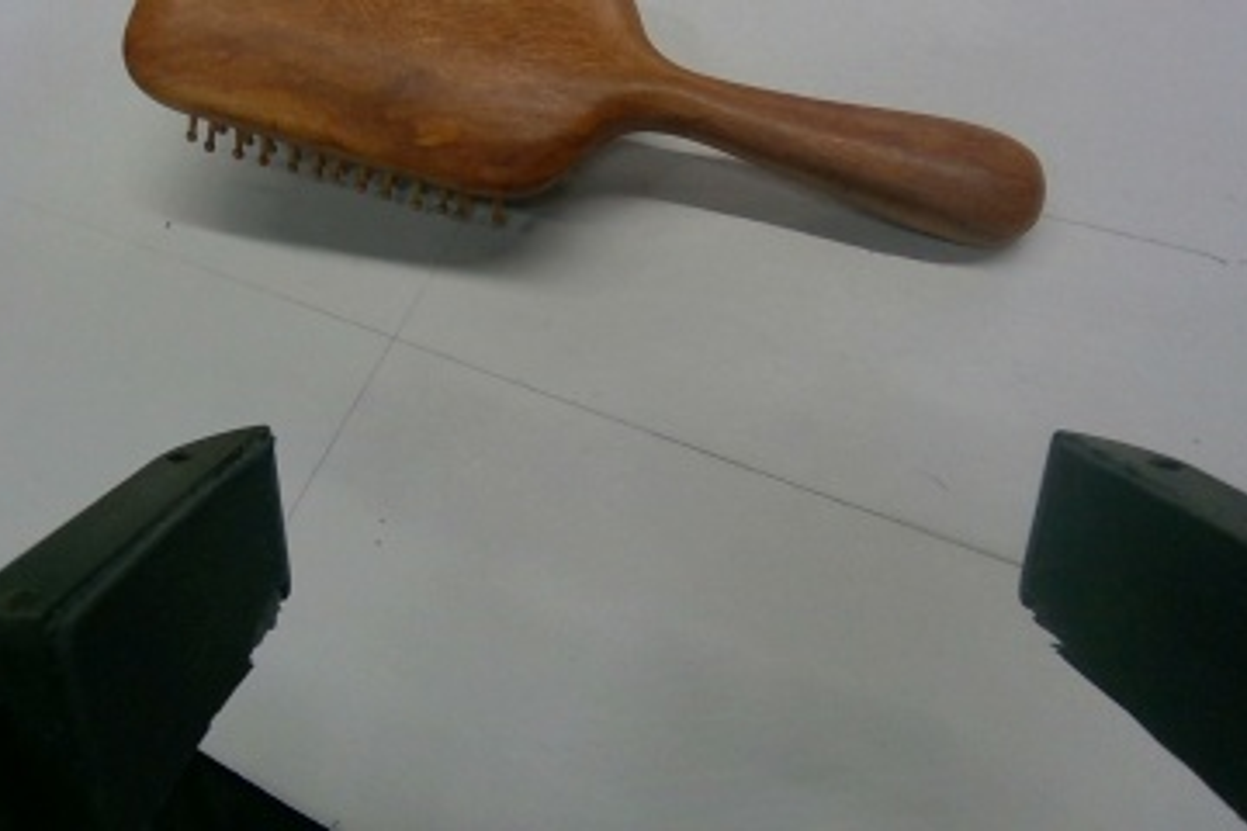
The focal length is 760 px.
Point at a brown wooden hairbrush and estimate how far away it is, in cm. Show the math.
Location: (441, 102)
Opposite edges: (140, 84), (994, 134)
Span in the image = √((994 − 140)² + (134 − 84)²) = 855 px
Actual span ≈ 21.8 cm
Distance from the camera = focal length × actual span ÷ span in the image = 760 × 21.8 ÷ 855 = 19.4 cm
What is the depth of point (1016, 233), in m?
0.19
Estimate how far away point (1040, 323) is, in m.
0.18
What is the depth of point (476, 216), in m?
0.22
